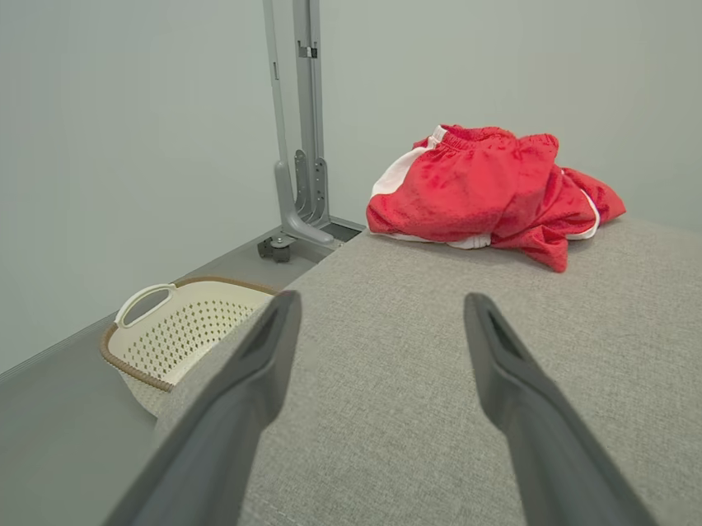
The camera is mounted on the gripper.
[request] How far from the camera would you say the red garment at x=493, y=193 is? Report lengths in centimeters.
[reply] 34.5 cm
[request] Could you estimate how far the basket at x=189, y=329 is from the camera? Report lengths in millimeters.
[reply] 735 mm
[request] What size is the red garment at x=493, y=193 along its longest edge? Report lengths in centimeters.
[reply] 25.9 cm
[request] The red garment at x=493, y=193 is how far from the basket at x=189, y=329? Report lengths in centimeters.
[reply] 60.8 cm
